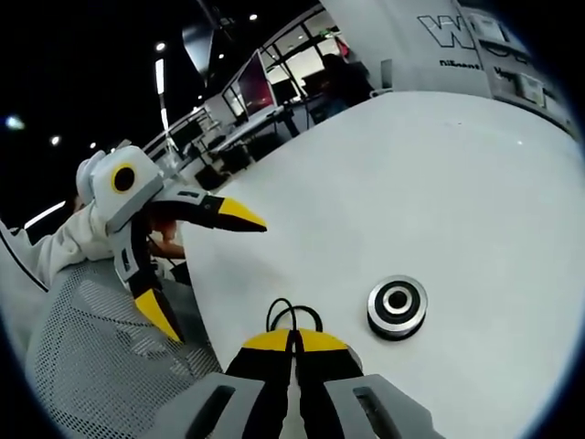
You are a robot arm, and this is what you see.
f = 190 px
**Question:** Distance of point (397, 352) from the lens?
**Answer:** I'd say 0.099 m.

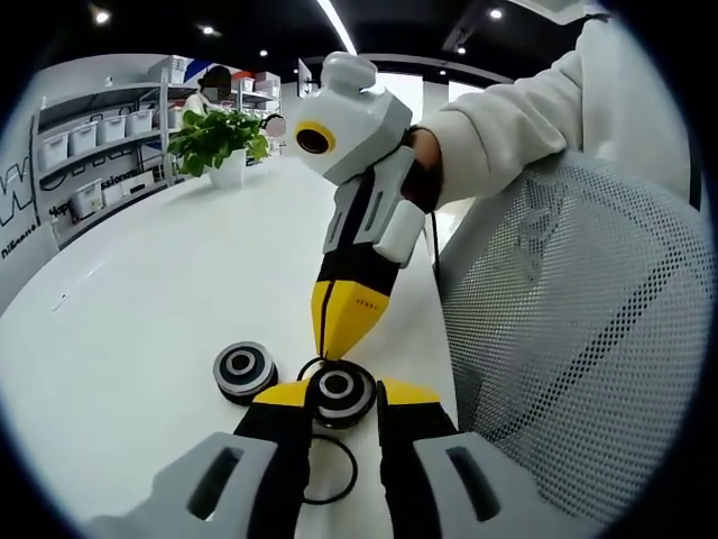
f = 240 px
**Question:** Distance of point (535, 392) from the lens?
**Answer:** I'd say 0.117 m.

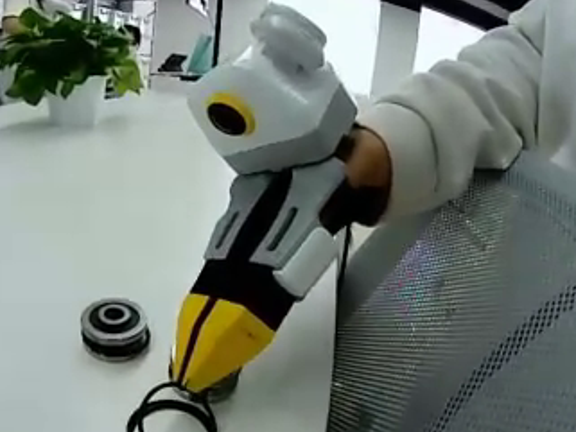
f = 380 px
**Question:** Distance of point (289, 135) from the lens?
**Answer:** I'd say 0.188 m.

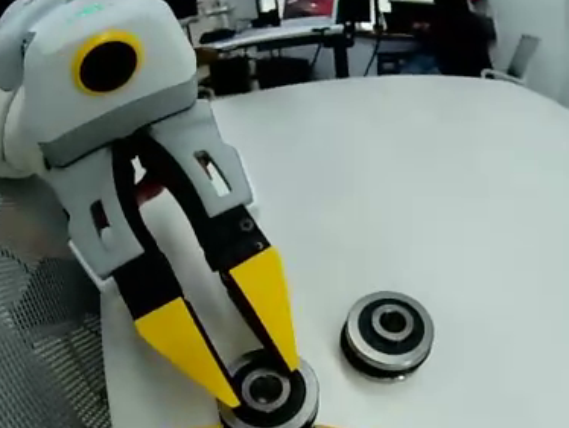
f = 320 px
**Question:** Distance of point (140, 352) from the lens?
**Answer:** I'd say 0.149 m.

